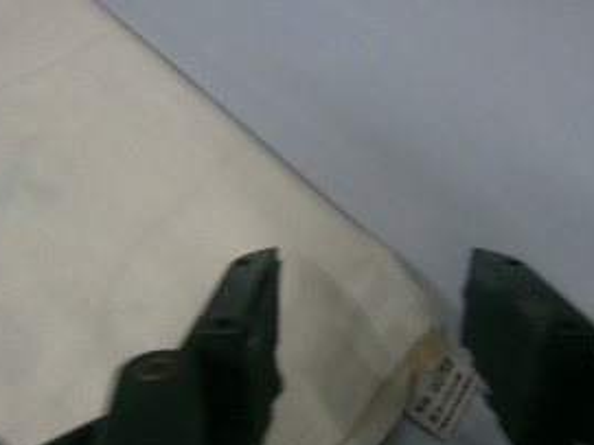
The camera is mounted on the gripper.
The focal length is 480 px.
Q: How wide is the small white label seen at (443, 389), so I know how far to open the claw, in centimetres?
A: 1.3 cm.
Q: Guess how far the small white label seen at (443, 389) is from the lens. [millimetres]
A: 119 mm.
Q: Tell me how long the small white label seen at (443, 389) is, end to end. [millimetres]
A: 20 mm.
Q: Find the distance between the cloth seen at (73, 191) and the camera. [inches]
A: 5.8 in.
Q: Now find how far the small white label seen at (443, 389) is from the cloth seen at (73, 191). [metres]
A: 0.124 m.
